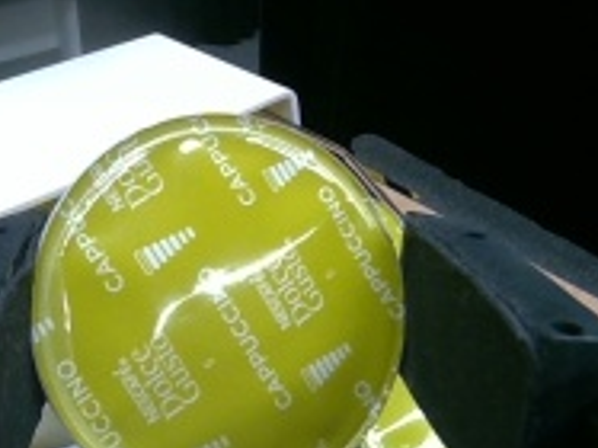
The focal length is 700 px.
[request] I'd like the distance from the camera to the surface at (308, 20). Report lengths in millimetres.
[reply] 1520 millimetres.
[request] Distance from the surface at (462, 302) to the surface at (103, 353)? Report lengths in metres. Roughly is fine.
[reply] 0.04 metres.
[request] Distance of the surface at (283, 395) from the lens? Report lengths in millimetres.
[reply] 85 millimetres.
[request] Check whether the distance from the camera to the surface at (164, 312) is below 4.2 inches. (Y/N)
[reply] Y.
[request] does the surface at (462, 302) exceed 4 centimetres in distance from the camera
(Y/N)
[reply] Y.
